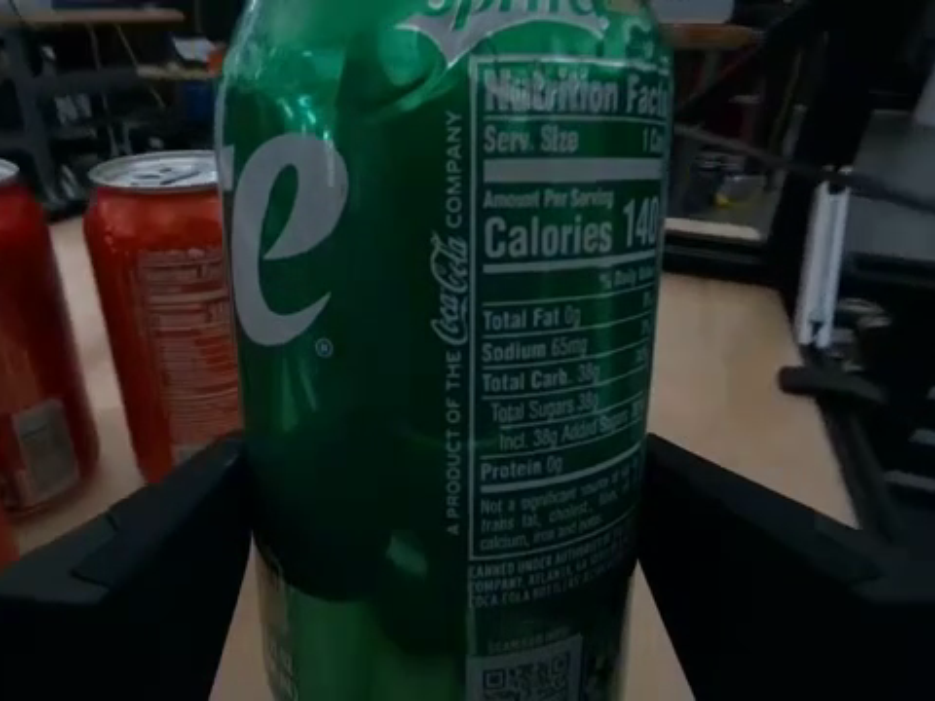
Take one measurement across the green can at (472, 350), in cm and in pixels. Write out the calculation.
True size ≈ 5.6 cm
Edge pixels: (240, 350), (651, 350)
Size in the image = 651 - 240 = 411 px
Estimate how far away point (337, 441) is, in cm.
8.0
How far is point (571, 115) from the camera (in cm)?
7.0
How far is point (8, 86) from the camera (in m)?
3.28
